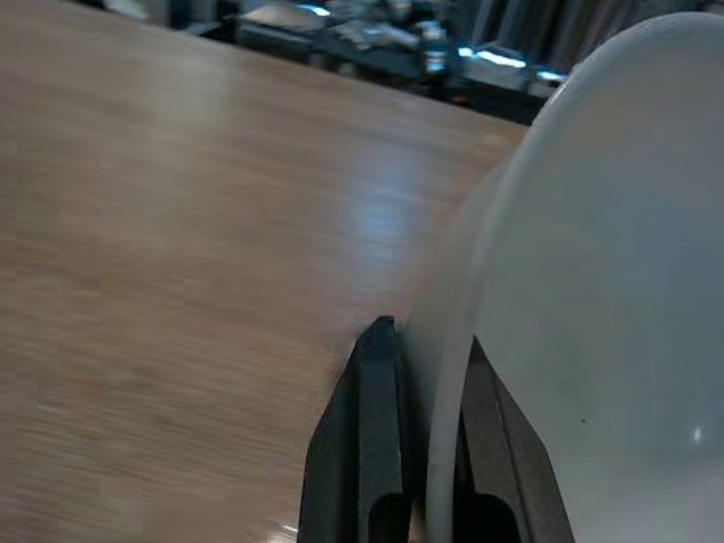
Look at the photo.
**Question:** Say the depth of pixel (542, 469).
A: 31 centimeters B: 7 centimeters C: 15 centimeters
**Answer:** B

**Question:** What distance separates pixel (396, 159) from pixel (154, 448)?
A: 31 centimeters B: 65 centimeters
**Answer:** A

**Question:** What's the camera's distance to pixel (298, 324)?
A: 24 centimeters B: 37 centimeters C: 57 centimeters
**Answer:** A

